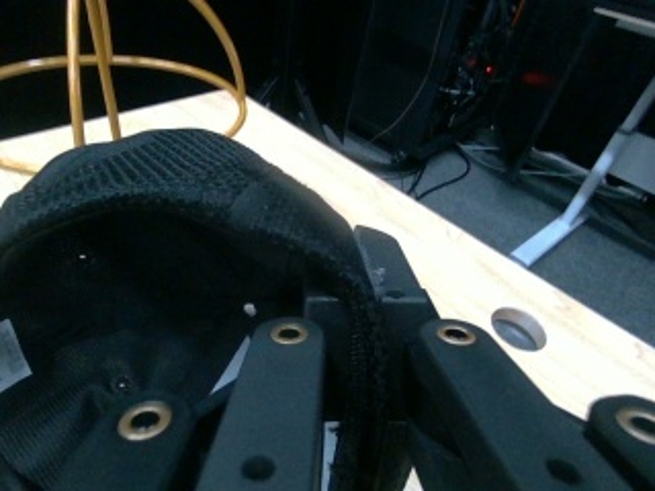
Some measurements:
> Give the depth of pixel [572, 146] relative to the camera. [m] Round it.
1.94 m.
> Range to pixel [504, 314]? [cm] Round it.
43 cm.
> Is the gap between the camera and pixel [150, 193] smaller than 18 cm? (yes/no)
Yes.
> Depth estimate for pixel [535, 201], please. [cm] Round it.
180 cm.
